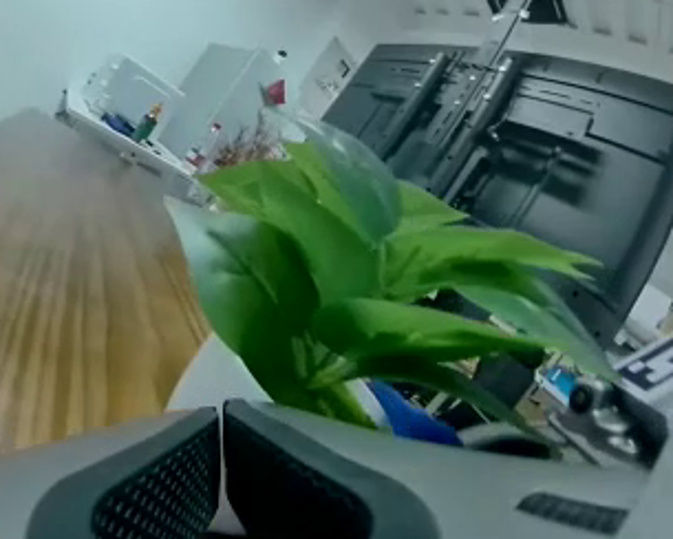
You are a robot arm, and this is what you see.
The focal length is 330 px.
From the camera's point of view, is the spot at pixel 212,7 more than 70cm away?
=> Yes.
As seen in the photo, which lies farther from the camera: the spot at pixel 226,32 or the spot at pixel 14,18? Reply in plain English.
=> It would be the spot at pixel 226,32.
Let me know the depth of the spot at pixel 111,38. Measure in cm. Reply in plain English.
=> Somewhere near 127.5cm.
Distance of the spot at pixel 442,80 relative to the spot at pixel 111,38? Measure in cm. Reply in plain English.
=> Straight line: 169.5cm.
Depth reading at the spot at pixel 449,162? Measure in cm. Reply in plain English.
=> I'd estimate 73.5cm.
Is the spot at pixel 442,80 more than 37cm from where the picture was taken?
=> Yes.
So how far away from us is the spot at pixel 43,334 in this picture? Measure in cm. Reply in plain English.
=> The camera is 13.8cm from the spot at pixel 43,334.
